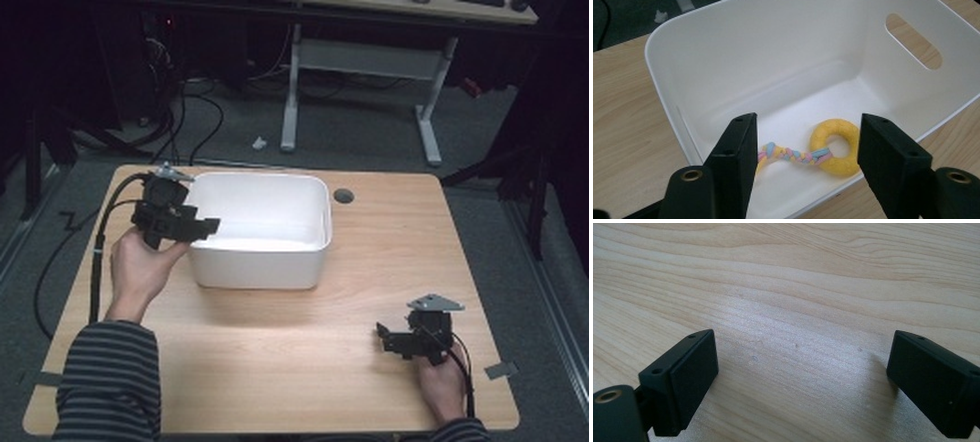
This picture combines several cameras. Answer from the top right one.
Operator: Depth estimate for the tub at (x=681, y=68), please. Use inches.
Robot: 8.9in
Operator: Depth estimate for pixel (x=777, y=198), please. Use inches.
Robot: 10.7in
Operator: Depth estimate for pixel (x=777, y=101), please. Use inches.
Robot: 13.1in
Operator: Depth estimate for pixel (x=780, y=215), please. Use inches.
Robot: 10.3in
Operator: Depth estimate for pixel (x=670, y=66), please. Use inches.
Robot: 8.4in
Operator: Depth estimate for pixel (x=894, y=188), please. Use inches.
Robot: 3.0in
